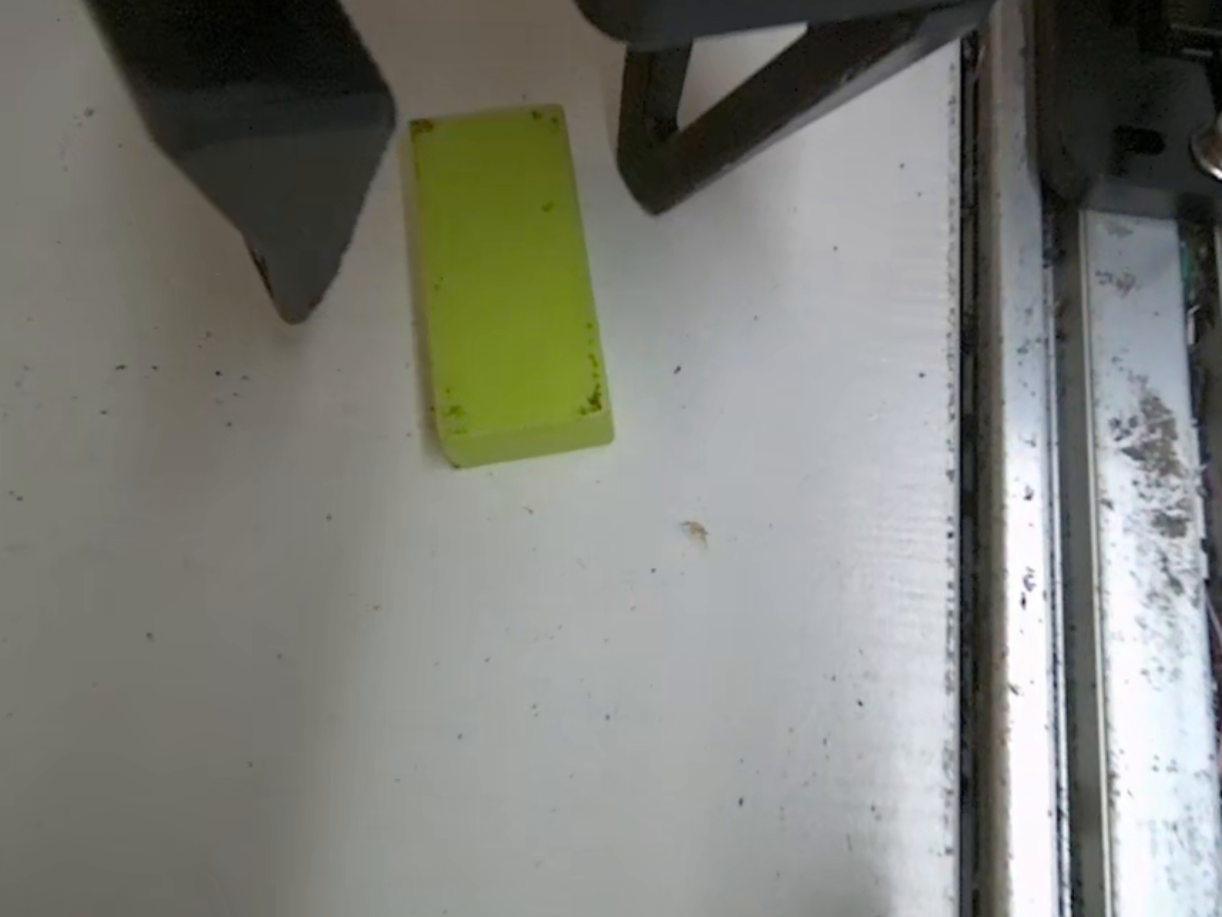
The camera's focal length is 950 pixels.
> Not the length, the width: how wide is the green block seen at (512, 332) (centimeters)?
Roughly 2.9 centimeters.
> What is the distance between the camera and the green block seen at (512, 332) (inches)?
6.5 inches, roughly.
